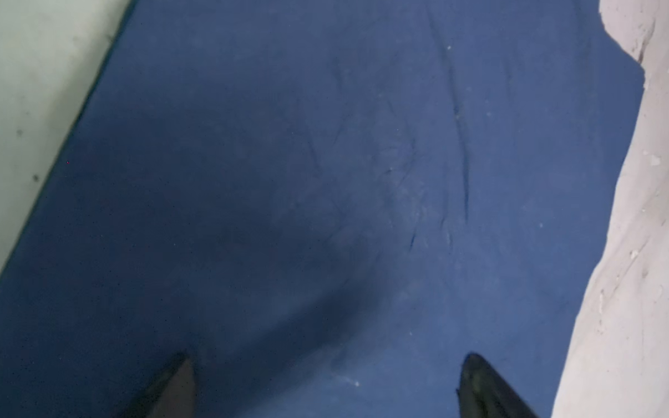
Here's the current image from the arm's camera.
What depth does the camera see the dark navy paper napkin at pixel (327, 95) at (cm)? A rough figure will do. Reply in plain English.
The camera sees the dark navy paper napkin at pixel (327, 95) at a depth of 10cm.
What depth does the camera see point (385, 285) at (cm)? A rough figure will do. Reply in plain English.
The camera sees point (385, 285) at a depth of 12cm.
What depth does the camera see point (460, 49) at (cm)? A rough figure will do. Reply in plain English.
The camera sees point (460, 49) at a depth of 12cm.
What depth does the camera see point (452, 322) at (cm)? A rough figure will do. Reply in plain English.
The camera sees point (452, 322) at a depth of 14cm.
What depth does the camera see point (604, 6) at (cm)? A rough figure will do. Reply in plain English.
The camera sees point (604, 6) at a depth of 16cm.
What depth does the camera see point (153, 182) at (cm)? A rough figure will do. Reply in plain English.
The camera sees point (153, 182) at a depth of 9cm.
